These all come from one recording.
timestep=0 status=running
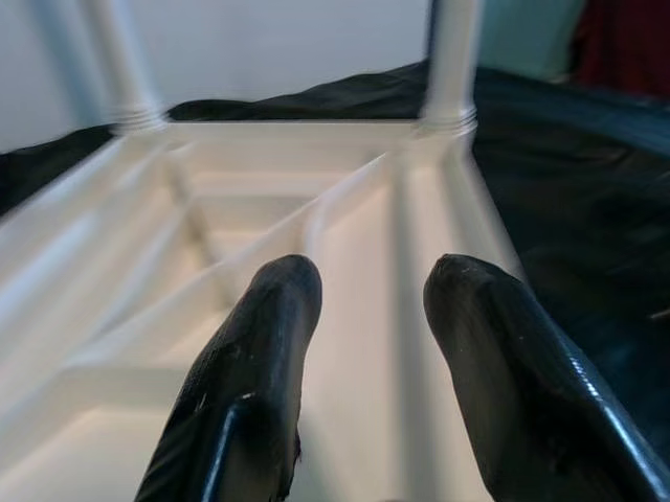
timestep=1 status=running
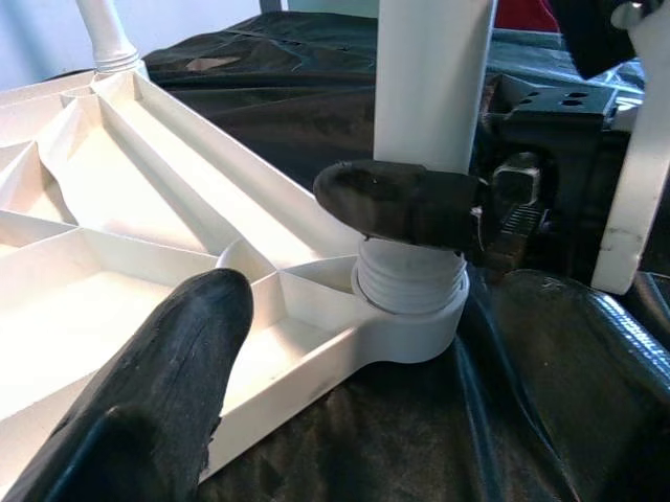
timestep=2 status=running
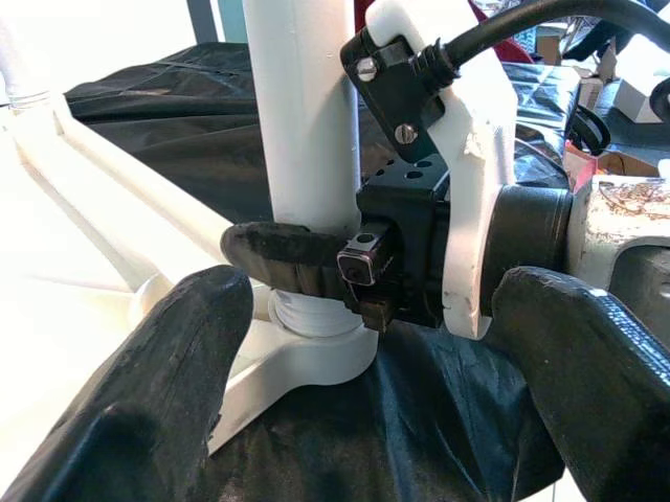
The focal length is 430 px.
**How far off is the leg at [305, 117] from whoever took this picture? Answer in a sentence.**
The camera sees the leg at [305, 117] at a depth of 145 mm.

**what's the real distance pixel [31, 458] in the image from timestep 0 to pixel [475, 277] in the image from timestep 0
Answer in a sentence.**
Going straight from pixel [31, 458] in the image from timestep 0 to pixel [475, 277] in the image from timestep 0 covers 184 mm.

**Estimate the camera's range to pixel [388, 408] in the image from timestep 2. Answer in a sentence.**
The distance between the lens and pixel [388, 408] in the image from timestep 2 is 194 mm.

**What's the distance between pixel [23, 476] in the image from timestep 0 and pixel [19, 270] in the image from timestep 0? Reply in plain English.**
Straight-line distance, pixel [23, 476] in the image from timestep 0 to pixel [19, 270] in the image from timestep 0: 129 mm.

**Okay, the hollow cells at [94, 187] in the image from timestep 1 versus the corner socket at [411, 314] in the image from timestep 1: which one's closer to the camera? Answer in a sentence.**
Looking at the hollow cells at [94, 187] in the image from timestep 1 and the corner socket at [411, 314] in the image from timestep 1, what sits nearer the lens is the corner socket.

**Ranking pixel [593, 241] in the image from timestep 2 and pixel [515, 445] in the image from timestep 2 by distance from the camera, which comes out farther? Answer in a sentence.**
Of pixel [593, 241] in the image from timestep 2 and pixel [515, 445] in the image from timestep 2, the camera is farther from pixel [515, 445] in the image from timestep 2.

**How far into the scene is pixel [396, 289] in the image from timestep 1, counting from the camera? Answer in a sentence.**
Pixel [396, 289] in the image from timestep 1 lies at roughly 177 mm from the camera.

